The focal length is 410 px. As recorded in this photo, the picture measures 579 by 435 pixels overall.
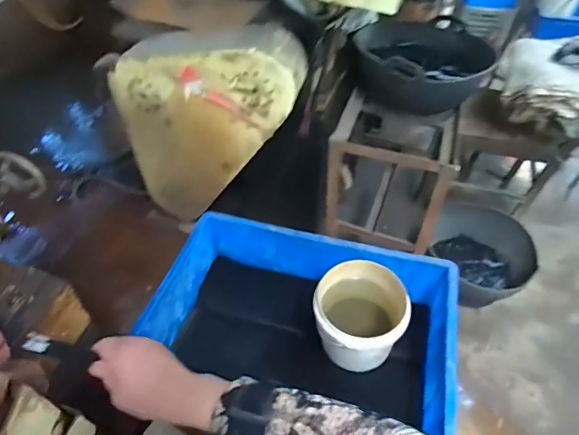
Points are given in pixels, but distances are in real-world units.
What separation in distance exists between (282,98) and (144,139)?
1.826ft

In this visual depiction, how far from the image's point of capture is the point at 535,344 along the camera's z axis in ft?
4.75

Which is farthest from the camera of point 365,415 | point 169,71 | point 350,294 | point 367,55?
point 367,55

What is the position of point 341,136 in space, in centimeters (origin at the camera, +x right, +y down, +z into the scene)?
(17.0, -26.5, 134.9)

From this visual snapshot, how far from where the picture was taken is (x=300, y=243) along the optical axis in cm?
83.2

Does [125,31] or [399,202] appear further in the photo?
[399,202]

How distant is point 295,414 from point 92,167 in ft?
7.46

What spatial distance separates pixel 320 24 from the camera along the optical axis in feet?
3.63

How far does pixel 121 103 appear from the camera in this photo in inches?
51.02

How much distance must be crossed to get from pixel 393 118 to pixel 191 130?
964 millimetres

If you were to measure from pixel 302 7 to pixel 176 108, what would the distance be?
0.48 meters

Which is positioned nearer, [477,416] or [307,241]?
[307,241]

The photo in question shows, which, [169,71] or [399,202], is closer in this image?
[169,71]

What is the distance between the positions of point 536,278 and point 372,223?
0.88m

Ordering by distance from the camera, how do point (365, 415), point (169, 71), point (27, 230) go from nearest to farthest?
point (365, 415)
point (169, 71)
point (27, 230)

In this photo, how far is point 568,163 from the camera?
6.698 feet

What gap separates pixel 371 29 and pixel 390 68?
0.23m

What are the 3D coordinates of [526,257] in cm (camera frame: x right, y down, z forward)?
(87.5, 14.6, 151.8)

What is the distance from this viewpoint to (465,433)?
1.42 m

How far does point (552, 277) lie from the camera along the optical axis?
178.8cm

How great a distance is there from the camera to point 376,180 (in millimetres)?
1879

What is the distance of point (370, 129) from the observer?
1885 mm

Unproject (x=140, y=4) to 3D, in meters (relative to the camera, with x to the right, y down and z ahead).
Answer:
(-0.500, -0.714, 1.384)
